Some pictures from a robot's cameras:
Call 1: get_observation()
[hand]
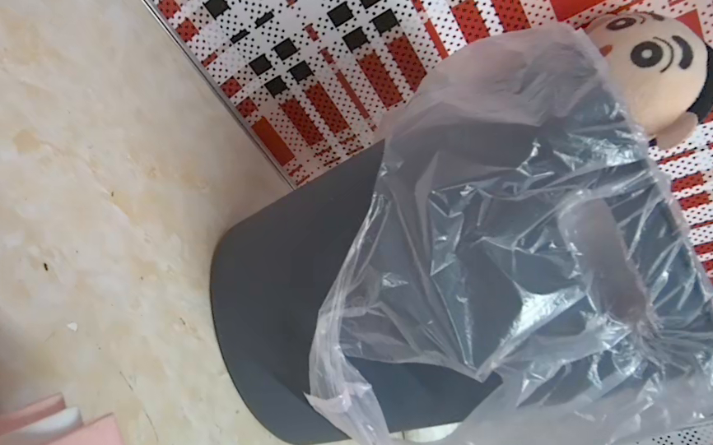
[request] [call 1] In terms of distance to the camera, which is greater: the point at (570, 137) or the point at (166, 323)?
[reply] Comparing the point at (570, 137) with the point at (166, 323), the object at greater depth is the point at (166, 323).
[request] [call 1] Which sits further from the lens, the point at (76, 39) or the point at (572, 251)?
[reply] Given the point at (572, 251) and the point at (76, 39), the farther one from the lens is the point at (76, 39).
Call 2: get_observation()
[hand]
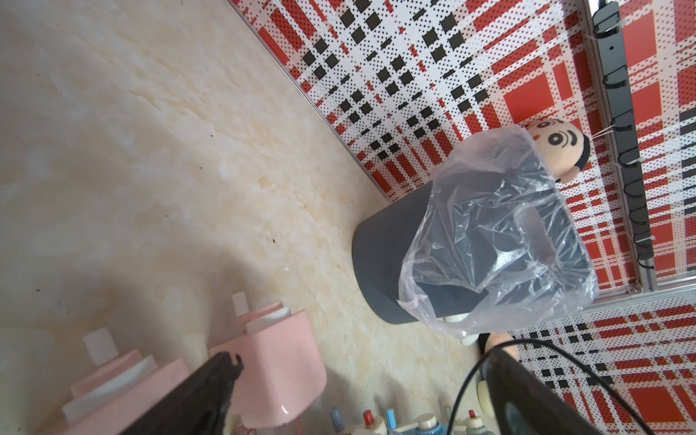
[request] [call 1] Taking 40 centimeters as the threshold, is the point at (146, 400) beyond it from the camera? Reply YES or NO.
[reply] NO.
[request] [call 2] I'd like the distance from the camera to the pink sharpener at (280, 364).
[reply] Relative to the camera, the pink sharpener at (280, 364) sits at a depth of 19.1 centimeters.
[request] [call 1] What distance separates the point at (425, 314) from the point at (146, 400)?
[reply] The straight-line distance between the point at (425, 314) and the point at (146, 400) is 17.4 centimeters.
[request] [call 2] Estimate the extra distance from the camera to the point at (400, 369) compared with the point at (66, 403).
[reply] Along the optical axis, the point at (400, 369) is offset behind the point at (66, 403) by 26.6 centimeters.
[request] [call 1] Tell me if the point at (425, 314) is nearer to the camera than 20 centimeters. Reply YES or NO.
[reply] NO.
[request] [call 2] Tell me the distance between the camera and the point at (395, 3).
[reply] The estimated depth of the point at (395, 3) from the camera is 43.7 centimeters.
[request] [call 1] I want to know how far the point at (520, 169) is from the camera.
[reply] As far as I can tell, the point at (520, 169) is 30.9 centimeters from the camera.
